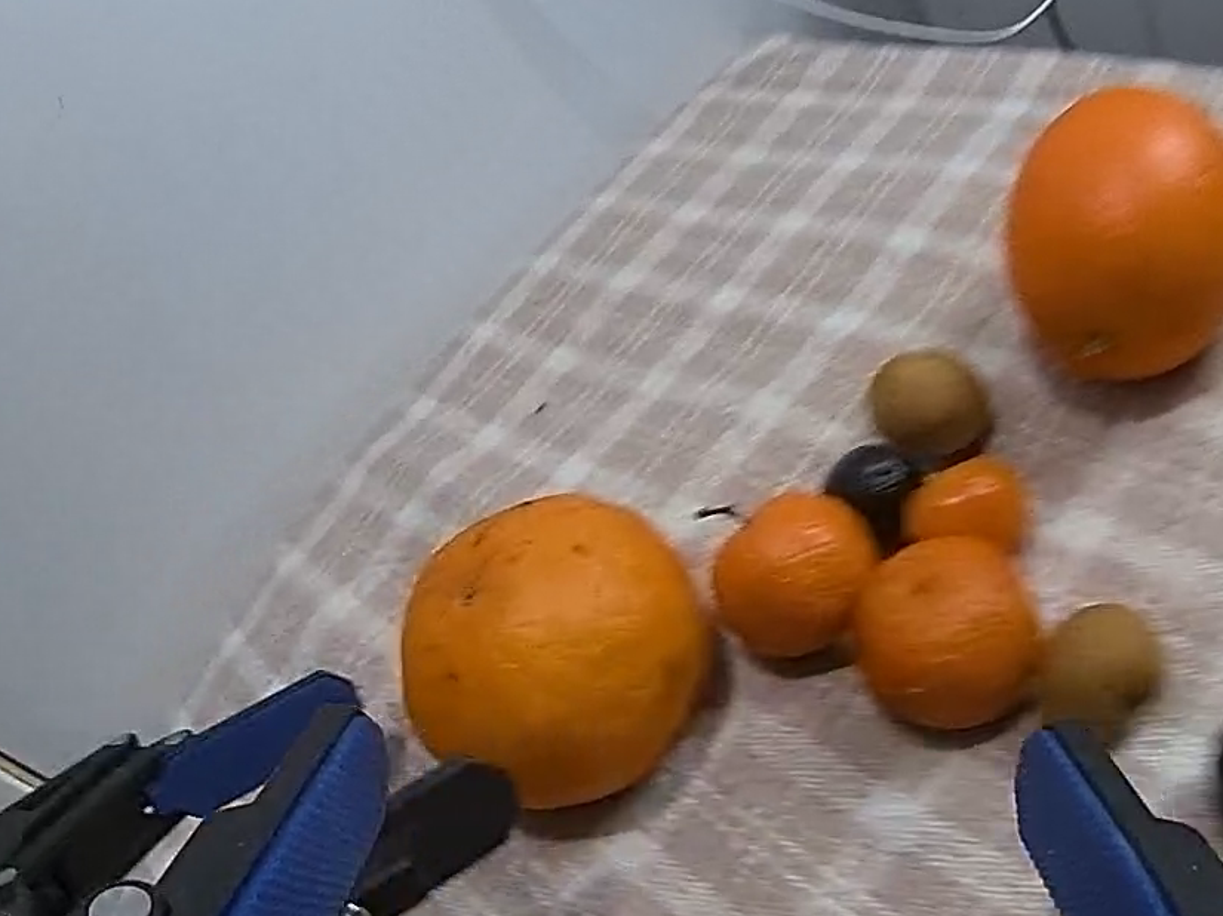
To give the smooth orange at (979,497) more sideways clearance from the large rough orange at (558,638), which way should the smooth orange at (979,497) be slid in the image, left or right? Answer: right
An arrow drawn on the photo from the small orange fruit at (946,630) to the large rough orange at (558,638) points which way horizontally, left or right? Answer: left
